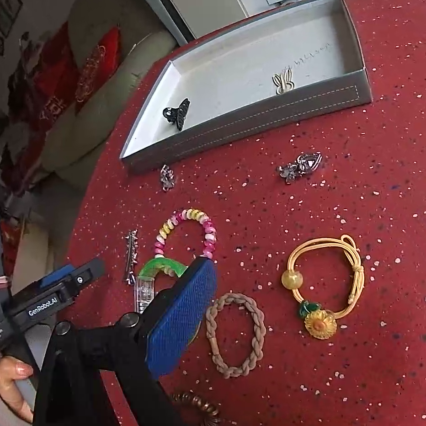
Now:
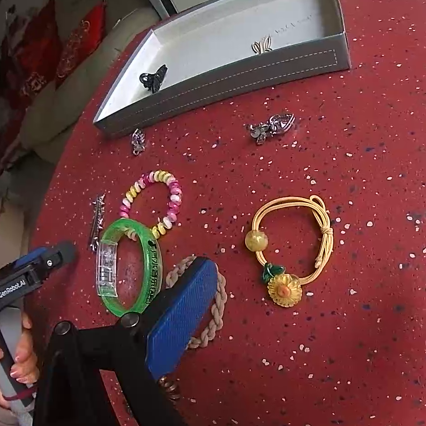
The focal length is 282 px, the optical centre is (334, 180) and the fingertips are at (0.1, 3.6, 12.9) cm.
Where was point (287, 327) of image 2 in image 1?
[323, 356]
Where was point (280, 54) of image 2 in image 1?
[303, 92]
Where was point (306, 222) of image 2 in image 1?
[338, 261]
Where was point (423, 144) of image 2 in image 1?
out of view
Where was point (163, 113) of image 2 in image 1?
[190, 149]
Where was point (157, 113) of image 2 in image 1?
[184, 150]
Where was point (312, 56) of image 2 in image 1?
[335, 93]
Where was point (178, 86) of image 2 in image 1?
[203, 125]
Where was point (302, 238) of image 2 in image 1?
[335, 276]
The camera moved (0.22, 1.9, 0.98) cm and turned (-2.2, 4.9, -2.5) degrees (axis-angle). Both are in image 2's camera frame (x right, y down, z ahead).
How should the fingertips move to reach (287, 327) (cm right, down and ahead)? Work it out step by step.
Match in image 1: (323, 356)
Lens distortion: too large to triangulate
Depth ≈ 13.8 cm
Right of the camera ≈ -2.6 cm
Down from the camera ≈ 8.1 cm
Offset = (right, down, depth) − fingertips = (-2.6, 8.1, 13.8) − (0.1, 3.6, 12.9) = (-2.7, 4.5, 0.9) cm
Is that point where the fingertips would close? no
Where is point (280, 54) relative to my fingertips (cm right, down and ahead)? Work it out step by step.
Match in image 1: (303, 92)
Lens distortion: too large to triangulate
Depth ≈ 20.6 cm
Right of the camera ≈ -4.3 cm
Down from the camera ≈ -10.0 cm
Offset = (right, down, depth) − fingertips = (-4.3, -10.0, 20.6) − (0.1, 3.6, 12.9) = (-4.4, -13.6, 7.7) cm
Is that point where the fingertips would close? no
